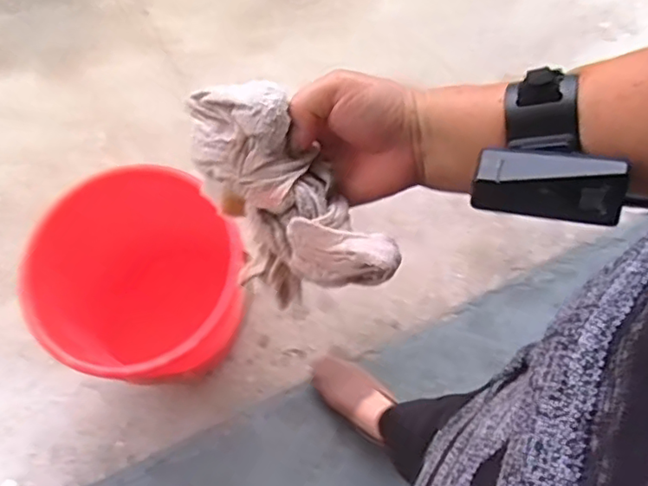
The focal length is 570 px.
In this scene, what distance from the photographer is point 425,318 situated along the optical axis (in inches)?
47.11

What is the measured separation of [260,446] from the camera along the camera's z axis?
1.093m

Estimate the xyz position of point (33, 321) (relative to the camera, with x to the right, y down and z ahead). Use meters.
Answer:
(-0.445, 0.121, 0.860)

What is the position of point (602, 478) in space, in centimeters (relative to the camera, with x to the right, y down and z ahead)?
(7.9, 6.7, 16.6)

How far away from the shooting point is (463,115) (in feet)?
1.070

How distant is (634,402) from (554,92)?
188mm

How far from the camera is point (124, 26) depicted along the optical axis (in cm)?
144.4

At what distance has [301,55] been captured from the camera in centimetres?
137.5

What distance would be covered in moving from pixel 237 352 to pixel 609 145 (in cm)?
93.8

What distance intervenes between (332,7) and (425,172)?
127.3 centimetres

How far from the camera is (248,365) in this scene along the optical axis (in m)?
1.140

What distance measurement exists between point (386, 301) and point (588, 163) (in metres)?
0.920

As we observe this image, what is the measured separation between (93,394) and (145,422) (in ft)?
0.392

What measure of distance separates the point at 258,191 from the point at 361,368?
82.6cm

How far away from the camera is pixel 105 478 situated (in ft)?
3.558

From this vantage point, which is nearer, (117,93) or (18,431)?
(18,431)

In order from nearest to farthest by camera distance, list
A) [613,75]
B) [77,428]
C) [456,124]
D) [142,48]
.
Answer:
[613,75], [456,124], [77,428], [142,48]

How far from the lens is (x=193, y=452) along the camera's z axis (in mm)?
1099

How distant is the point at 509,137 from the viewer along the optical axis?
317mm

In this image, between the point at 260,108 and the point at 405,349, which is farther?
the point at 405,349

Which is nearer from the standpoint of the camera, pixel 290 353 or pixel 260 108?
pixel 260 108

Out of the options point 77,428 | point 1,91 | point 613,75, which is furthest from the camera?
point 1,91

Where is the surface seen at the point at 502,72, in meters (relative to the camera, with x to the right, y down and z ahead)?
(0.424, -0.405, 1.375)
